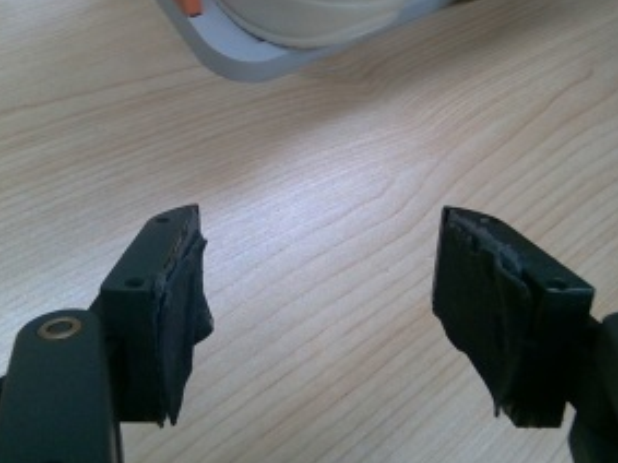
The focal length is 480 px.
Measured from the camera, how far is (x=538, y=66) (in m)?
0.264

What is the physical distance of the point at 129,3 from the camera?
19.6cm

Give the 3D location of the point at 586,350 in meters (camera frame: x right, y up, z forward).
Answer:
(0.042, -0.018, 0.075)

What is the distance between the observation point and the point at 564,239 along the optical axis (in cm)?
22.2

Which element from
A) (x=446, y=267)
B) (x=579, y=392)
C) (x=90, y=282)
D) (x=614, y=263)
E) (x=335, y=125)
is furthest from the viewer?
(x=614, y=263)

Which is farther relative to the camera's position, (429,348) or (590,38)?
(590,38)

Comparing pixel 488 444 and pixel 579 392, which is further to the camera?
pixel 488 444

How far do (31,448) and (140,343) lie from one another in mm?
25

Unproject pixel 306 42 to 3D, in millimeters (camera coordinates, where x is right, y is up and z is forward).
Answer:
(-1, 76, 191)

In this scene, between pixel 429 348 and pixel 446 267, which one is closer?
pixel 446 267

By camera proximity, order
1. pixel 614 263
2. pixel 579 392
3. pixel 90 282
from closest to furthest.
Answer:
pixel 579 392, pixel 90 282, pixel 614 263

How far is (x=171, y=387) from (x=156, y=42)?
16.1 centimetres

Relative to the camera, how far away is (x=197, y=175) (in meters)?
0.176

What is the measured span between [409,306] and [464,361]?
28mm

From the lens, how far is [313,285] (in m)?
0.174

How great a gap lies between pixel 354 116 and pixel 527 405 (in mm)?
153

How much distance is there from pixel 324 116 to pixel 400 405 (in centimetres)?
11.9

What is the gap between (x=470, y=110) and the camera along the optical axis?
23.5 cm

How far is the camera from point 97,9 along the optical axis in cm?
19.0

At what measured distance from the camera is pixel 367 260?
0.608ft

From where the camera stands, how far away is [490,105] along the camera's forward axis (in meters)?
0.240

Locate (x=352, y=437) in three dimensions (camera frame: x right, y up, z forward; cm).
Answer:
(1.4, -6.8, 15.8)
